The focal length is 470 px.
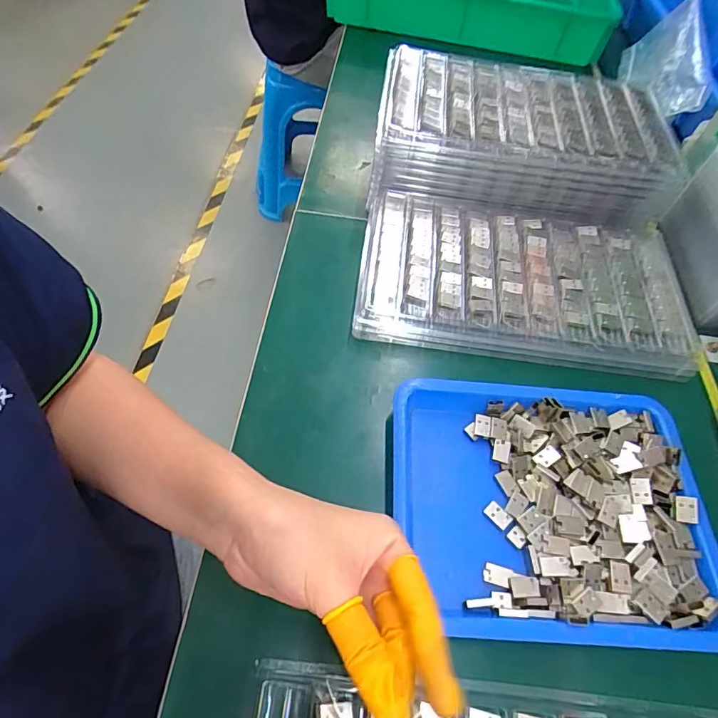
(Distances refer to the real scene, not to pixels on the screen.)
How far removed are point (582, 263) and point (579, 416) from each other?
0.165 m

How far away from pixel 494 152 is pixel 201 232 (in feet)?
4.466

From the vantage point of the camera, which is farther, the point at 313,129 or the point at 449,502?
the point at 313,129

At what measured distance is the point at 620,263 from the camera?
452mm

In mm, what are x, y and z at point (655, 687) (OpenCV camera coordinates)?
(183, 203, 292)

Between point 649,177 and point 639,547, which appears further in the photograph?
point 649,177

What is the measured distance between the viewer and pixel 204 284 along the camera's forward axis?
1.444 m

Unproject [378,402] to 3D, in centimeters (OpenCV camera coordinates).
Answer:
(1.6, 3.6, 38.3)

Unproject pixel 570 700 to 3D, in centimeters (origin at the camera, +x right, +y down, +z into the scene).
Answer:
(12.5, 20.2, 27.9)

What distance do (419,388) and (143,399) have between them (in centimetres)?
19.6

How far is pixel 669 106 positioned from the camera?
1.841 feet

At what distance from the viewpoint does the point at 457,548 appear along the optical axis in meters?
0.321

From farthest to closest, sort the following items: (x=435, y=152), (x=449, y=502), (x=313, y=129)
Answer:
(x=313, y=129) > (x=435, y=152) > (x=449, y=502)

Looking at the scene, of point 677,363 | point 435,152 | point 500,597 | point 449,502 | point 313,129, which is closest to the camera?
point 500,597

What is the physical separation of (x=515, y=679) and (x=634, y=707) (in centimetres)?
6.9

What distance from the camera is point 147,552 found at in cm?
37.4

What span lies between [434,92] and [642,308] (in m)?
0.296

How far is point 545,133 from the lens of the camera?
0.458m

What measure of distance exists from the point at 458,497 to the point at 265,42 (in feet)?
4.189

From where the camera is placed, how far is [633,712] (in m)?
0.278

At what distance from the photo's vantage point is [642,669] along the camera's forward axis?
0.301 m

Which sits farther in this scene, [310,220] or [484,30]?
[484,30]

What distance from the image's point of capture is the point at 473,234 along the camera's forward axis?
460 mm
